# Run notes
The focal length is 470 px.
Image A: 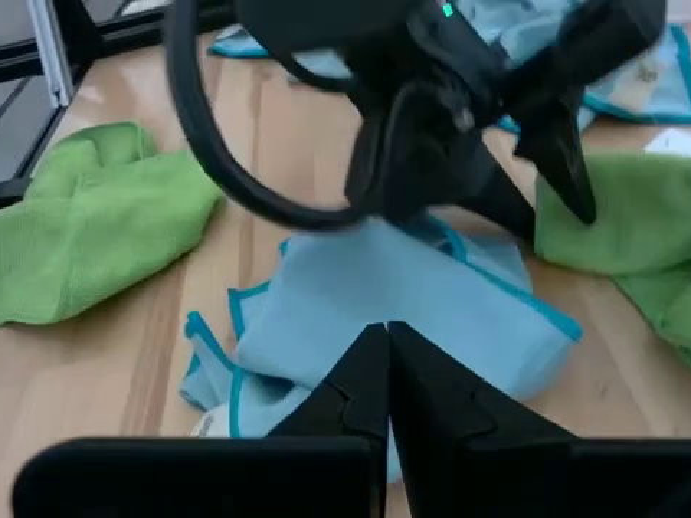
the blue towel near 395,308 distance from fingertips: 4 in
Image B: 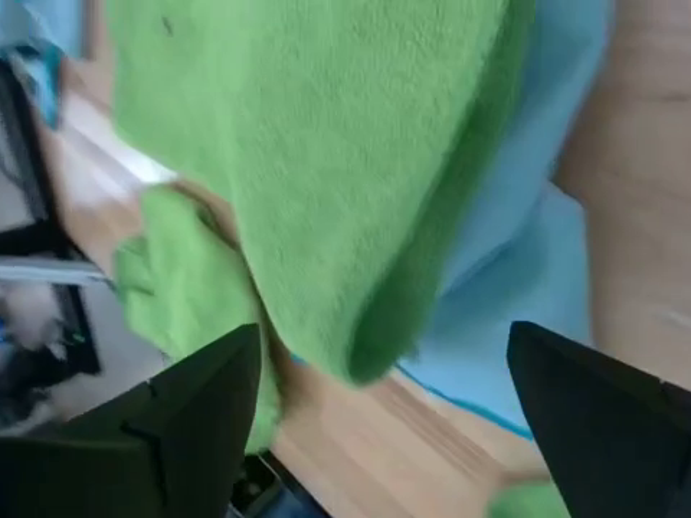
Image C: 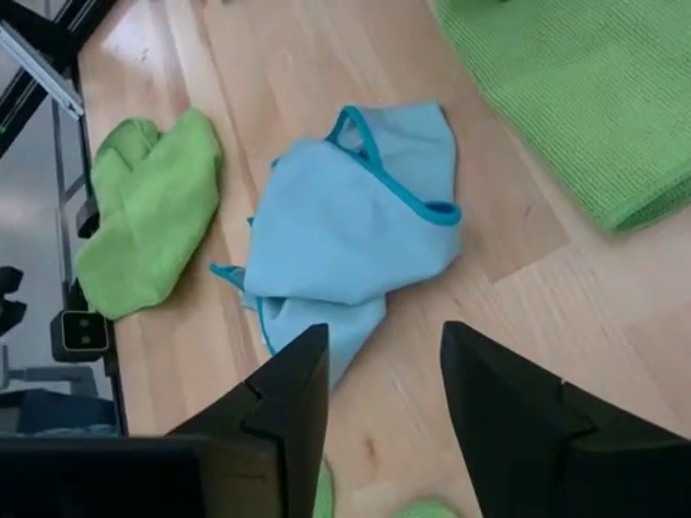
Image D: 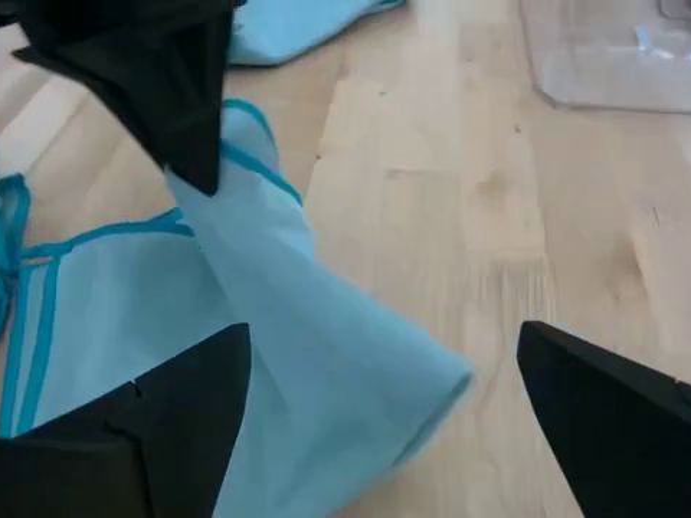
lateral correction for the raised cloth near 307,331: Left
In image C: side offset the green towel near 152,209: 7 in to the left
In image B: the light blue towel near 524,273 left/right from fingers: 2 in to the right
